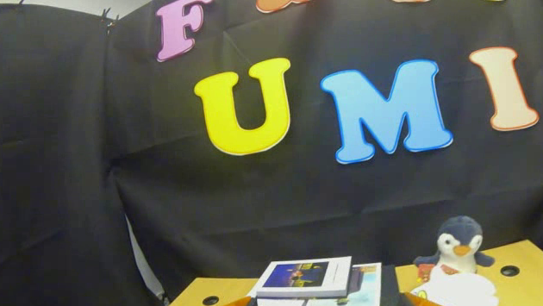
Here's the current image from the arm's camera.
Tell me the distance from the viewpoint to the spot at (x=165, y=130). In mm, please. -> around 964mm
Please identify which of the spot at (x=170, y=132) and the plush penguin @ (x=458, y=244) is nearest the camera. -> the plush penguin @ (x=458, y=244)
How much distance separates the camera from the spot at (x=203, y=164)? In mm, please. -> around 929mm
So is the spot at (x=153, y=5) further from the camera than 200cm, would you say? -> no
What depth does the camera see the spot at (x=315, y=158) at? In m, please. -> around 0.815m
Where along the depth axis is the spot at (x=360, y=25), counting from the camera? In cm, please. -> around 73.7cm
